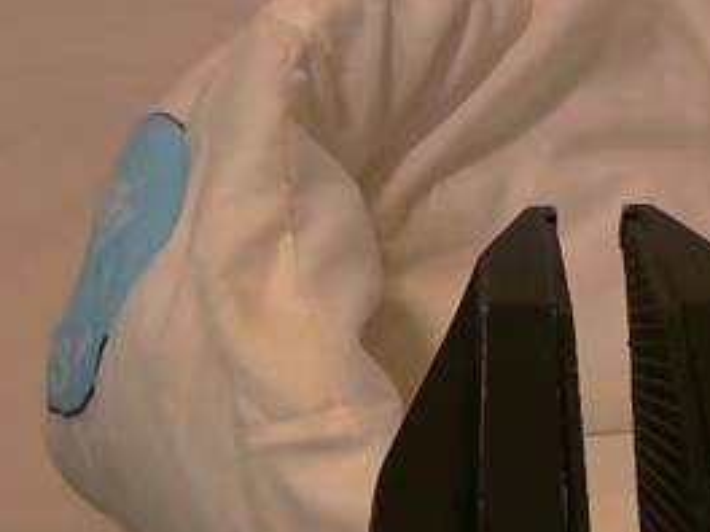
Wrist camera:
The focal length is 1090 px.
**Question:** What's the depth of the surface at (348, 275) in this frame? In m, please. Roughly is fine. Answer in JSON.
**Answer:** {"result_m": 0.27}

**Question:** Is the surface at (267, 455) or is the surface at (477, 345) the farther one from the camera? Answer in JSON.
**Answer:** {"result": "surface at (267, 455)"}

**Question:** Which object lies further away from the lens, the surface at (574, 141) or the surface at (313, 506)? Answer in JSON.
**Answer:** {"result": "surface at (574, 141)"}

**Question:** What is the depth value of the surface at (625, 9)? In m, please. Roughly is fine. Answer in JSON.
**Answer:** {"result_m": 0.39}

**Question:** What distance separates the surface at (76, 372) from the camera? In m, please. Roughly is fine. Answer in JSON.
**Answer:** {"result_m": 0.29}

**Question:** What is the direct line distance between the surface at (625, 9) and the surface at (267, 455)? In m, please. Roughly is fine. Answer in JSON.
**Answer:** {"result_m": 0.23}

